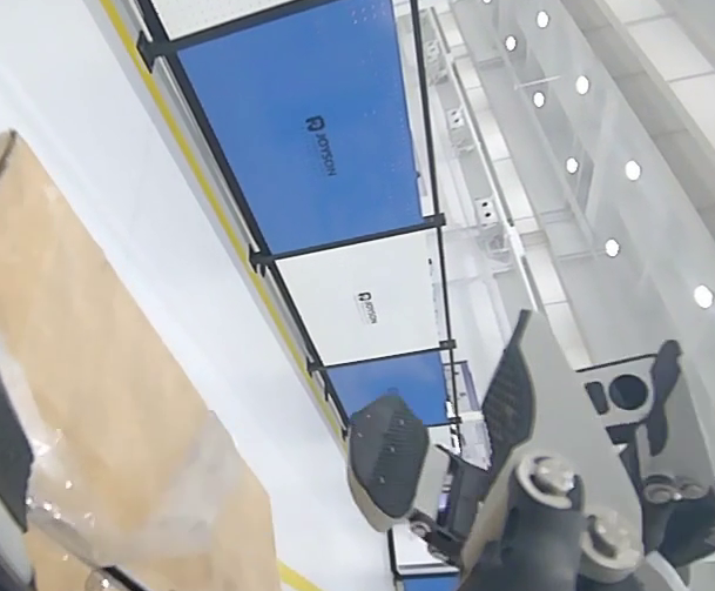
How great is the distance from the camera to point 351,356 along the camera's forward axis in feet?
14.205

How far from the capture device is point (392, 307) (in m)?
3.894

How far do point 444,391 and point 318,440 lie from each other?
1.164 m

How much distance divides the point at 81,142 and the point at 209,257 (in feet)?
3.499

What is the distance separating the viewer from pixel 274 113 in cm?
259.2

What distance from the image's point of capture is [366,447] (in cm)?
25.4

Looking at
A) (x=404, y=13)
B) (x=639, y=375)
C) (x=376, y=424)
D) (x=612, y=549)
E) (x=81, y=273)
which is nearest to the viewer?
(x=612, y=549)

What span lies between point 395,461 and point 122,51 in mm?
2236

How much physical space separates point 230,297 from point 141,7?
141.4 cm

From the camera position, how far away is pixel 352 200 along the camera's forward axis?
3.097 m

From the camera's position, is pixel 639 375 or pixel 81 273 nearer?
pixel 81 273

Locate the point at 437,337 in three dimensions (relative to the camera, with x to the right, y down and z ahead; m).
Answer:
(0.556, 0.304, 4.224)

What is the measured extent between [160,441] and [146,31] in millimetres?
2415

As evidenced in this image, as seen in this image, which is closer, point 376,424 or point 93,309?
point 93,309

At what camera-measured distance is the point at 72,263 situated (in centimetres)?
20.4

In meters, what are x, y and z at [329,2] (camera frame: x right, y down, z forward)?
(-0.107, -1.158, 2.218)

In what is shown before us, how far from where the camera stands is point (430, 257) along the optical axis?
138.94 inches

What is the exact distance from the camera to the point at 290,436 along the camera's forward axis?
11.833ft

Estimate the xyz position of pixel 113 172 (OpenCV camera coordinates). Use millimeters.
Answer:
(-828, -427, 1809)

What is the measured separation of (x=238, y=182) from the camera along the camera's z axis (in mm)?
2907

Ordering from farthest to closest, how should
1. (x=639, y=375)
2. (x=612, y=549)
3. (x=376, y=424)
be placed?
1. (x=639, y=375)
2. (x=376, y=424)
3. (x=612, y=549)

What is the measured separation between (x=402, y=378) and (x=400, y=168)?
84.63 inches
